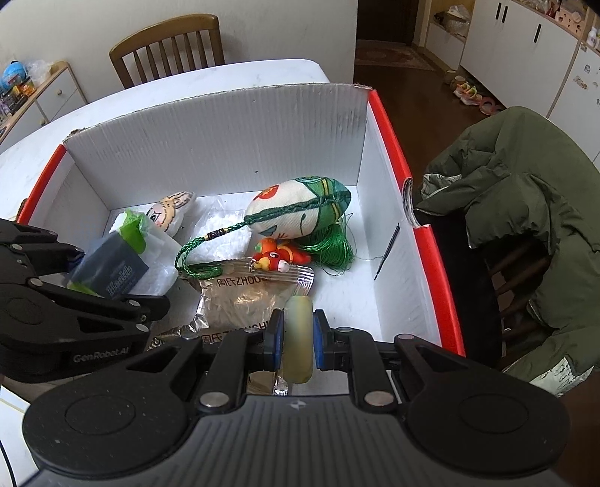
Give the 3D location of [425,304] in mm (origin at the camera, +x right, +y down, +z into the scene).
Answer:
(56, 24, 113)

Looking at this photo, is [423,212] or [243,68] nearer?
[243,68]

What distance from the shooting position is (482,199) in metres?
0.470

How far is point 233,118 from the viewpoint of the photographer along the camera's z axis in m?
0.193

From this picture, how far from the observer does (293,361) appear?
125mm

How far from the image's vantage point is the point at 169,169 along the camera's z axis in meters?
0.230

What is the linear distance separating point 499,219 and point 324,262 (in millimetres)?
424

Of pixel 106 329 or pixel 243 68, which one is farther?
pixel 243 68

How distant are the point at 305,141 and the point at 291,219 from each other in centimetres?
8.0

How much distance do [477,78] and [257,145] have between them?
2.282 metres

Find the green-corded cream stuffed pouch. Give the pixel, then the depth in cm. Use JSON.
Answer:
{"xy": [300, 213], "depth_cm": 17.5}

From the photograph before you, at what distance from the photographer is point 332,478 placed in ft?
0.114

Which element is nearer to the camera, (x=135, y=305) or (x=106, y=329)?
(x=106, y=329)

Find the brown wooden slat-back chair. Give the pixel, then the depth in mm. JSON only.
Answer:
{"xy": [164, 31], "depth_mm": 704}

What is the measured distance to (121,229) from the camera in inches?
6.07

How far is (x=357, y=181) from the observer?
251 millimetres

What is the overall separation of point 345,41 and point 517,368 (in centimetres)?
126.2

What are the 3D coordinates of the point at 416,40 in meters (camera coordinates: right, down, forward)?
(1.200, -2.124, 2.059)

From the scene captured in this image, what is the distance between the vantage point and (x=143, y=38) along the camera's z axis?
0.698 metres
